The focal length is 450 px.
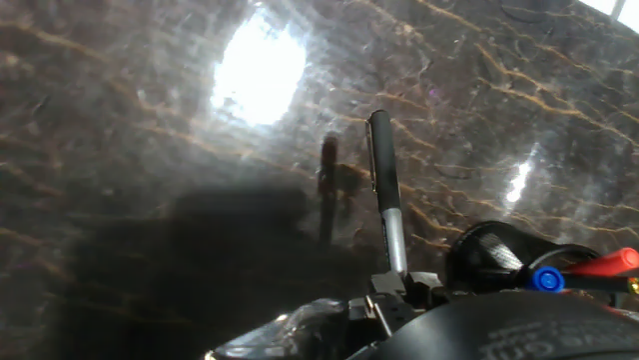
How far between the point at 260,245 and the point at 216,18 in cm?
18.0

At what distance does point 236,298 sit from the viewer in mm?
373

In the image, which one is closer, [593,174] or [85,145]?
[85,145]

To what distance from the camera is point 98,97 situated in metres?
0.334

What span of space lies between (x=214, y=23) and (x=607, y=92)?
35.2 centimetres

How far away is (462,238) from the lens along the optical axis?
1.319 feet

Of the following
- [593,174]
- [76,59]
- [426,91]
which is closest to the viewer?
[76,59]

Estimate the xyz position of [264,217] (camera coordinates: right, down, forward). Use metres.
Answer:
(-0.051, 0.028, 0.369)

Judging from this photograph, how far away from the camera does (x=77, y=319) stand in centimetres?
35.1

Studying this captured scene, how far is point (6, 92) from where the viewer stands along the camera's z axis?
0.322 metres

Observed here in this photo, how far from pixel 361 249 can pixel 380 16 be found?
19.3 centimetres

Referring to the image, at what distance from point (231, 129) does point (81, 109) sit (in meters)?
0.108

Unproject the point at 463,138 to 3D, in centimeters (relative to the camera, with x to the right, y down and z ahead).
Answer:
(12.0, -3.9, 39.4)

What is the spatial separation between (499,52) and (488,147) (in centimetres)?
8.2

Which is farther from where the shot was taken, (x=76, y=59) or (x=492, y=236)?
(x=492, y=236)

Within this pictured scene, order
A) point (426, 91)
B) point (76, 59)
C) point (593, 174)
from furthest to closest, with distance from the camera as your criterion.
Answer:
point (593, 174) > point (426, 91) > point (76, 59)

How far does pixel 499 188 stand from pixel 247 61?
0.244m

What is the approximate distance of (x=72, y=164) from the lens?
337 millimetres

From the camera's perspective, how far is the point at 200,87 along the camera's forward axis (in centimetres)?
34.7

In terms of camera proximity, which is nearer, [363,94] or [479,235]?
[363,94]

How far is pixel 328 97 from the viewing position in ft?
1.205

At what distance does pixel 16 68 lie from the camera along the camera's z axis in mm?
321

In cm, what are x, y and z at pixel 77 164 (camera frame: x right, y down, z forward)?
(-18.5, -1.4, 33.7)
